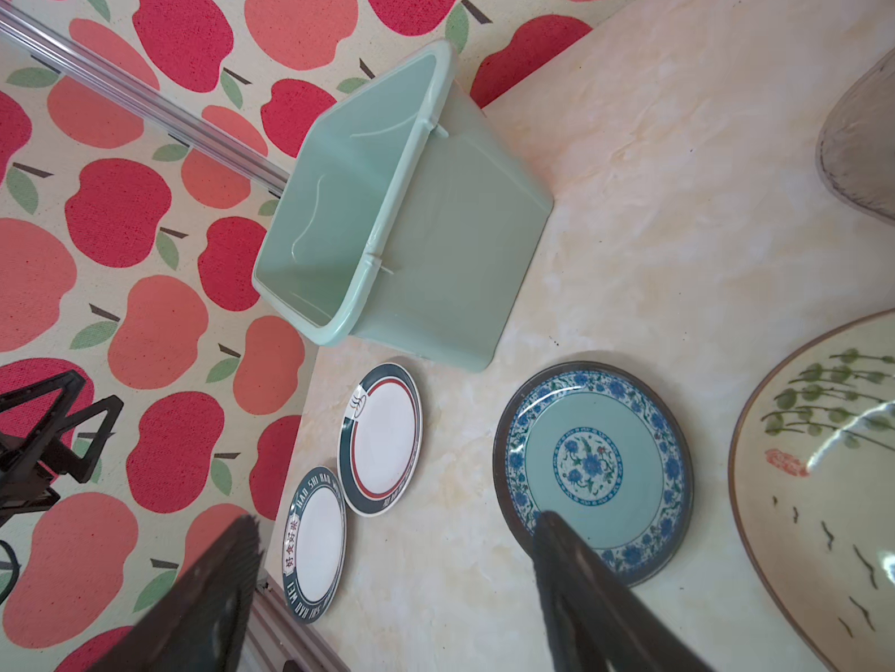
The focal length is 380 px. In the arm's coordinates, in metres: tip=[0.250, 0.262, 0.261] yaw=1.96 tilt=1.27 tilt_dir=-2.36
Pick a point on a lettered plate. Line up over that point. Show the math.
Lettered plate: at (382, 418)
Going straight down, the gripper lands at: (723, 568)
Offset right in the picture ≈ -0.315 m
Offset up in the picture ≈ 0.179 m
Picture right, in the arm's axes = (cos(yaw), sin(yaw)) = (cos(1.96), sin(1.96)) = (-0.379, 0.925)
Picture up, in the arm's axes = (-sin(yaw), cos(yaw)) = (-0.925, -0.379)
Move = offset right × picture right + offset up × picture up = -0.315 × (-0.379, 0.925) + 0.179 × (-0.925, -0.379) = (-0.046, -0.359) m
Goal = tip + move = (0.250, 0.262) + (-0.046, -0.359) = (0.204, -0.097) m
Length of the move = √((-0.046)² + (-0.359)²) = 0.362 m
Lined up before moving (within 0.02 m)? 0.362 ≥ 0.02, so no
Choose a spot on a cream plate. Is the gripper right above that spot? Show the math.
Cream plate: at (830, 444)
Going straight down, the gripper lands at: (723, 568)
Offset right in the picture ≈ 0.072 m
Offset up in the picture ≈ 0.048 m
Picture right, in the arm's axes = (cos(yaw), sin(yaw)) = (cos(1.96), sin(1.96)) = (-0.379, 0.925)
Picture up, in the arm's axes = (-sin(yaw), cos(yaw)) = (-0.925, -0.379)
Move = offset right × picture right + offset up × picture up = 0.072 × (-0.379, 0.925) + 0.048 × (-0.925, -0.379) = (-0.072, 0.048) m
Goal = tip + move = (0.250, 0.262) + (-0.072, 0.048) = (0.178, 0.310) m
Length of the move = √((-0.072)² + 0.048²) = 0.087 m
Lined up (within 0.02 m)? 0.087 ≥ 0.02, so no
